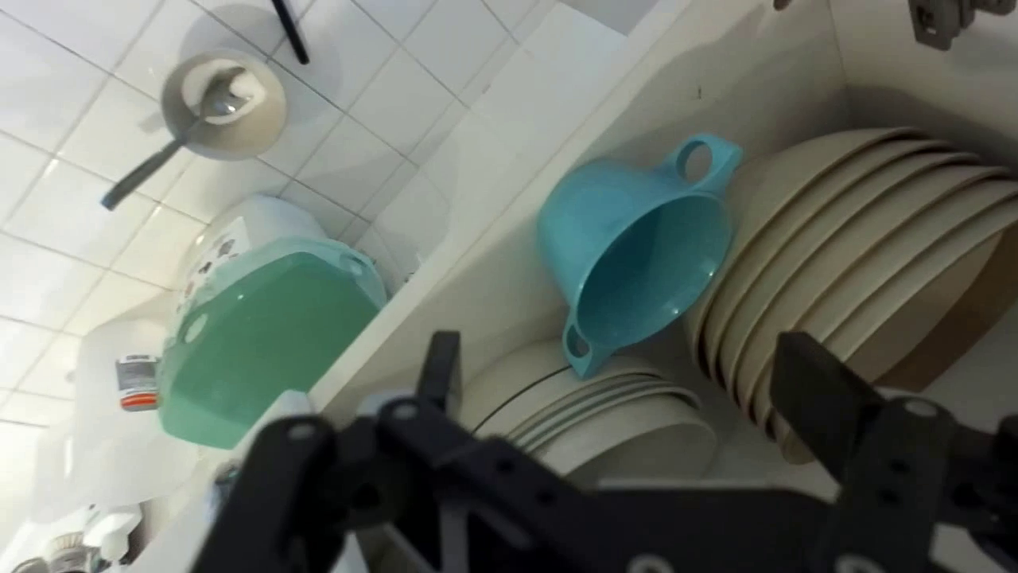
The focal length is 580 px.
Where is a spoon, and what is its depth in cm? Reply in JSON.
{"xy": [220, 104], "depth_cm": 65.9}
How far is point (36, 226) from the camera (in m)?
0.67
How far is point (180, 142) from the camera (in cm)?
62.5
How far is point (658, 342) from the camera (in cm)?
37.3
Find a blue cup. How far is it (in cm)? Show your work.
Position in the image: (638, 285)
Opposite edges: (555, 278), (730, 234)
Size in pixels = √((730 - 555)² + (278 - 234)²) = 180 px
Actual size ≈ 9.4 cm
Distance = focal length · actual size / size in pixels = 580 · 9.4 / 180 = 30.3 cm
